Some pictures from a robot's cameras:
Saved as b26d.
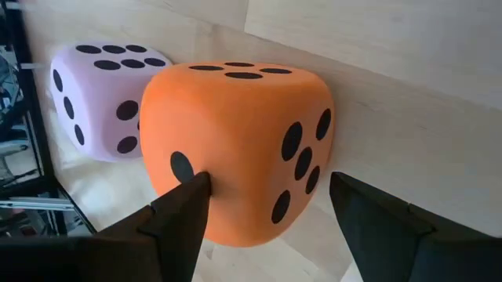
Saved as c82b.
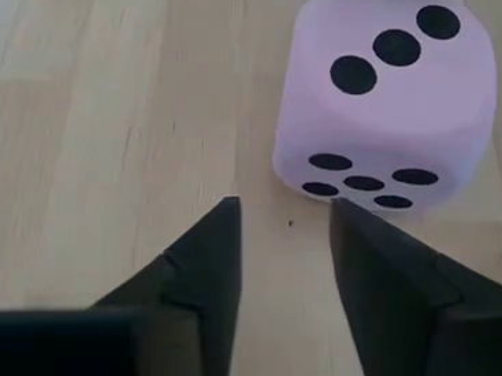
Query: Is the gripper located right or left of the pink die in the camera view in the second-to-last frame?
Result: right
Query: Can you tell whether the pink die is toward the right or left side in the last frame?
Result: right
